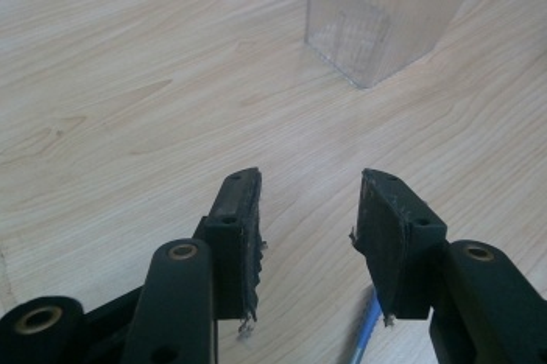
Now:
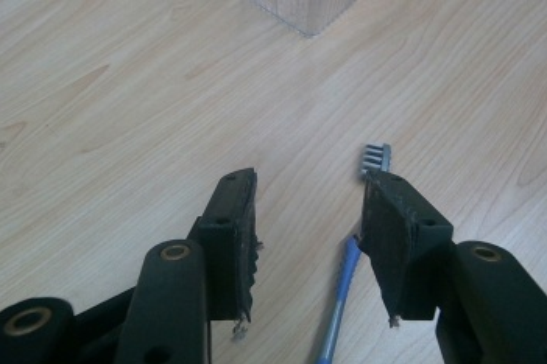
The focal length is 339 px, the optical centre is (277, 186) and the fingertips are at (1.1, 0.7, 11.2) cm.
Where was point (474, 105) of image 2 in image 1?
[512, 179]
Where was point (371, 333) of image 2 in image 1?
out of view
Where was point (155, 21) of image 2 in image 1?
[221, 49]
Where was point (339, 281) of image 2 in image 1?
[361, 327]
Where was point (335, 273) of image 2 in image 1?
[358, 318]
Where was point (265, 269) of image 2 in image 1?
[287, 301]
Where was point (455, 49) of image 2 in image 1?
[498, 124]
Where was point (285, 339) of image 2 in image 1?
out of view
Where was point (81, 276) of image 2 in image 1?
[106, 272]
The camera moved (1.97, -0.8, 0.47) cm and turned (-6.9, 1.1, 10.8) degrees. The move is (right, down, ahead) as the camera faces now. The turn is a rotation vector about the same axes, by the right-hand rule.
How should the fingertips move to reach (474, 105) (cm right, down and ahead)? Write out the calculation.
Match in image 1: (512, 179)
Lens distortion: small
Corrected for the turn = (512, 179) rotated by (6.9, -1.1, -10.8) degrees = (497, 95)
Parallax in x = 497 - 474 = 23 px
Pixels from centre = 497 - 277 = 220 px
Depth = (focal length × move right - pixels from centre × move ahead) / parallax = (339 × 1.97 - 220 × 0.47) / 23 = (667.83 - 103.4) / 23 = 564.43 / 23 = 24.5 cm
Right of the camera ≈ 14.4 cm
Down from the camera ≈ -6.0 cm
Offset = (right, down, depth) - fingertips = (14.4, -6.0, 24.5) - (1.1, 0.7, 11.2) = (13.3, -6.7, 13.3) cm
Between the fingers? no
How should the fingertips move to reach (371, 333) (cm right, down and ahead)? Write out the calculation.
Match in image 1: out of view, so can't triangulate
Depth by eye ≈ 18.7 cm
Right of the camera = (x - centre x) × depth / focal length = (371 - 277) × 18.7 / 339 = 5.2 cm
Down from the camera = (y - centre y) × depth / focal length = (333 - 186) × 18.7 / 339 = 8.1 cm
Offset = (right, down, depth) - fingertips = (5.2, 8.1, 18.7) - (1.1, 0.7, 11.2) = (4.1, 7.4, 7.5) cm
Between the fingers? no
